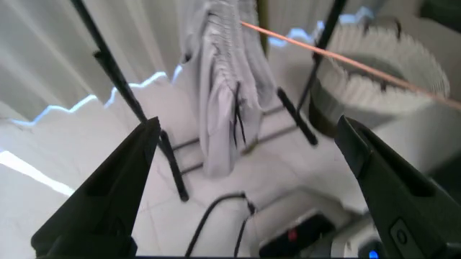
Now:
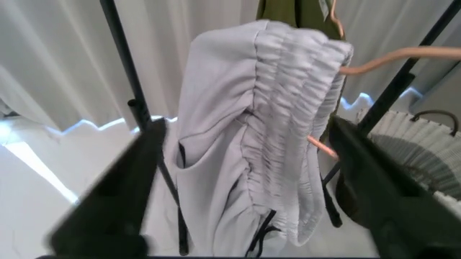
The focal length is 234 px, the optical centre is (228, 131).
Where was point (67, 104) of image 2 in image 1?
[27, 92]
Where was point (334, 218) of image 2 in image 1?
[311, 139]
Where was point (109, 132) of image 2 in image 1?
[81, 111]
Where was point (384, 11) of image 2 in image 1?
out of view
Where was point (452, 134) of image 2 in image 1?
[398, 37]
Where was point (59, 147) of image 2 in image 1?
[34, 137]
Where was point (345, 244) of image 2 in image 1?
[324, 158]
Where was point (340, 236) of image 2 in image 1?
[316, 154]
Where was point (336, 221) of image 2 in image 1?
[312, 141]
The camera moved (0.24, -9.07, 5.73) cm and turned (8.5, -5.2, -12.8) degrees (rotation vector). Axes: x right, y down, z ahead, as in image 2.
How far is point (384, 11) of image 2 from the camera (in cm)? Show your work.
Match in image 1: out of view, so can't triangulate
Depth by eye ≈ 111.2 cm
